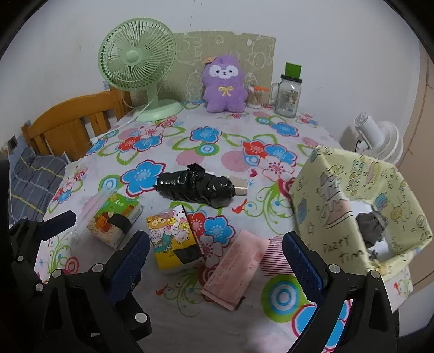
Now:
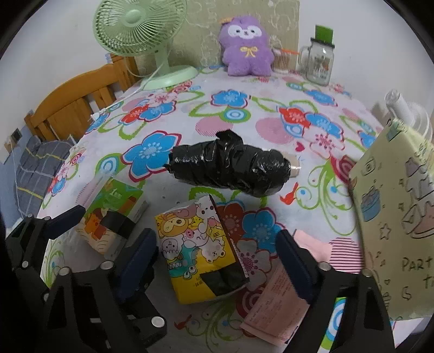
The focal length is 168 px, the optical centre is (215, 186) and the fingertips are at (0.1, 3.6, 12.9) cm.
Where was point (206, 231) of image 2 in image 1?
[178, 226]
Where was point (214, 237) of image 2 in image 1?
[183, 229]
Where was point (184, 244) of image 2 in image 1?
[164, 232]
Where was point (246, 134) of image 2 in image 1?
[213, 164]
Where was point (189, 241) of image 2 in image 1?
[168, 231]
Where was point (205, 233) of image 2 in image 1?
[178, 227]
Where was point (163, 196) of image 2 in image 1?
[151, 207]
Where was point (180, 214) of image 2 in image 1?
[163, 216]
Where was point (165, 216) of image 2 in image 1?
[153, 217]
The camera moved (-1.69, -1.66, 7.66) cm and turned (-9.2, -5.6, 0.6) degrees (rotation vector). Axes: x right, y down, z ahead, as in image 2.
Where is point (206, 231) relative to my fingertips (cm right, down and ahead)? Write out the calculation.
In image 1: (178, 226)
Lens distortion: small
Corrected for the turn = (178, 226) rotated by (9.2, 5.6, -0.6) degrees = (196, 198)
Shift in y = 198 − 231 = -33 px
Pixels from centre = 198 − 186 = 12 px
Depth = (focal length × move down − pixels from centre × move ahead) / shift = (168 × (-1.66) − 12 × 7.66) / (-33) = (-278.88 − 91.92) / (-33) = -370.8 / (-33) = 11.2 cm
Right of the camera = (x − centre x) × depth / focal length = (206 − 215) × 11.2 / 168 = -0.6 cm
Down from the camera = (y − centre y) × depth / focal length = (231 − 186) × 11.2 / 168 = 3.0 cm
From the fingertips = (right, down, depth) − fingertips = (-0.6, 3.0, 11.2) − (0.1, 3.6, 12.9) = (-0.7, -0.6, -1.7) cm
Would closing now pinch that exact spot? yes
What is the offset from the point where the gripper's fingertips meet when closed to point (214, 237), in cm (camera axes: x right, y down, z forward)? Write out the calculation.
In image 1: (183, 229)
Lens distortion: small
Corrected for the turn = (183, 229) rotated by (9.2, 5.6, -0.6) degrees = (201, 201)
Shift in y = 201 − 237 = -36 px
Pixels from centre = 201 − 186 = 15 px
Depth = (focal length × move down − pixels from centre × move ahead) / shift = (168 × (-1.66) − 15 × 7.66) / (-36) = (-278.88 − 114.9) / (-36) = -393.78 / (-36) = 10.9 cm
Right of the camera = (x − centre x) × depth / focal length = (214 − 215) × 10.9 / 168 = -0.1 cm
Down from the camera = (y − centre y) × depth / focal length = (237 − 186) × 10.9 / 168 = 3.3 cm
From the fingertips = (right, down, depth) − fingertips = (-0.1, 3.3, 10.9) − (0.1, 3.6, 12.9) = (-0.2, -0.3, -2.0) cm
Would closing now pinch that exact spot? yes
